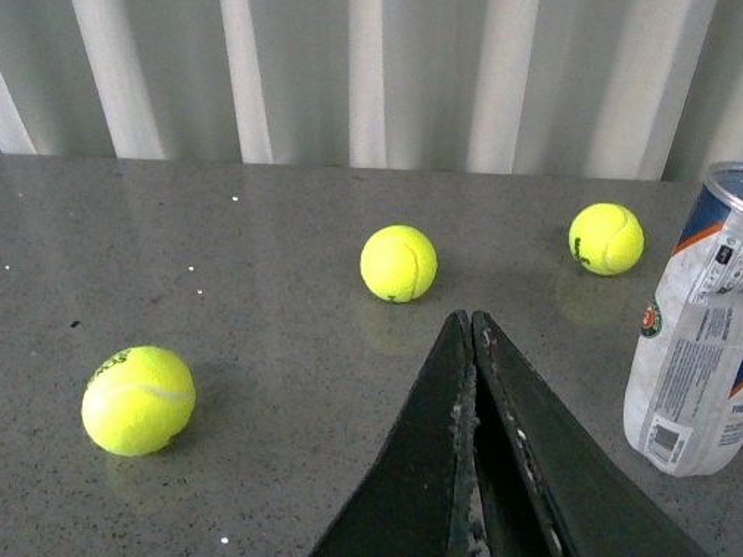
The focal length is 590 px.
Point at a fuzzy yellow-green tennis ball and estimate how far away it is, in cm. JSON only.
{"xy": [139, 395], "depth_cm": 35.6}
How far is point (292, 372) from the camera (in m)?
0.449
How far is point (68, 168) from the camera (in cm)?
69.2
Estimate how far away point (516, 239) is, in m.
0.617
